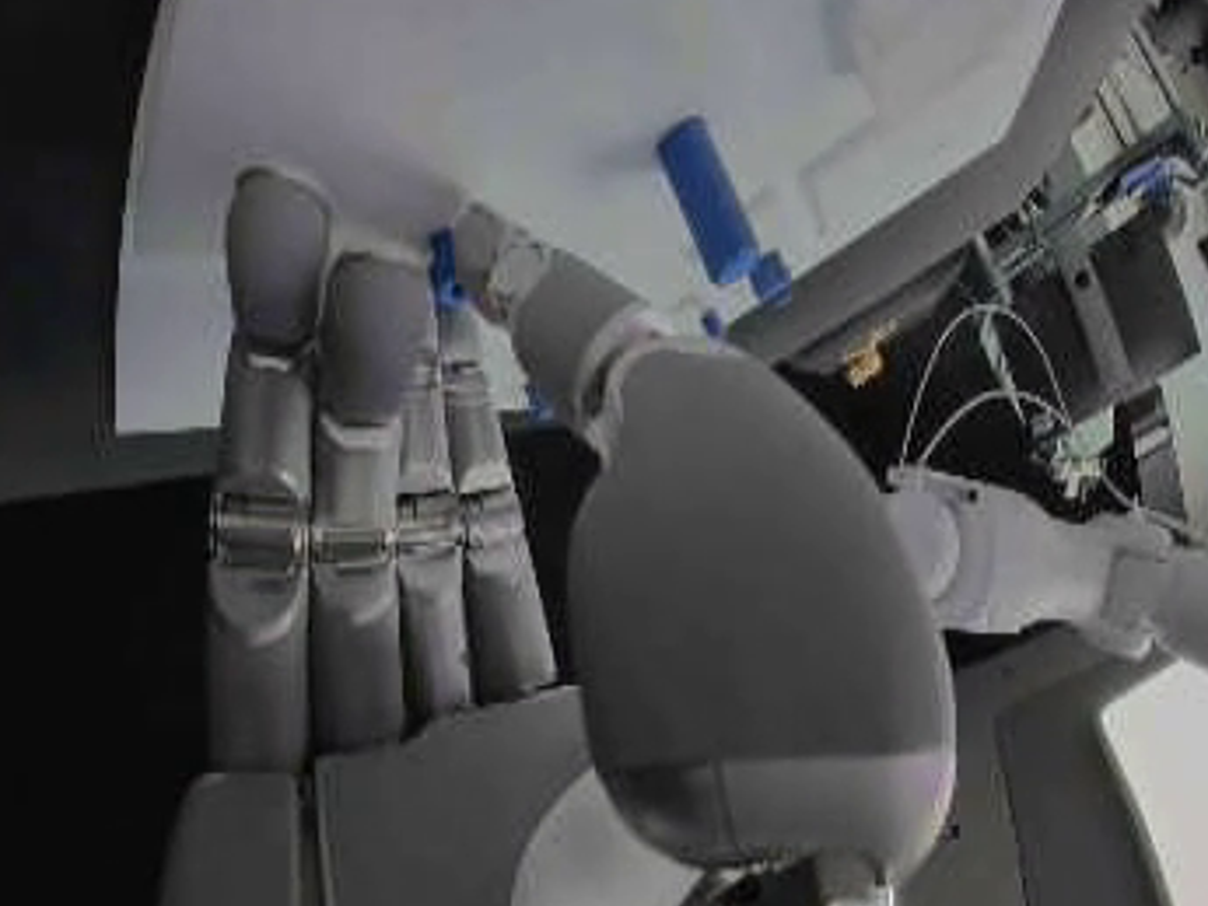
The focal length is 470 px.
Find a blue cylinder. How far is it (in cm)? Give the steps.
Location: (716, 215)
Endpoints: (678, 126), (741, 278)
Span in pixels = sqrt((741 - 678)**2 + (278 - 126)**2) = 165 px
True span ~ 3.9 cm
Distance = focal length * true span / span in pixels = 470 * 3.9 / 165 = 11.1 cm
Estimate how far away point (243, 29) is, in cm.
6.0
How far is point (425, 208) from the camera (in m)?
0.122
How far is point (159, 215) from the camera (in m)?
0.080
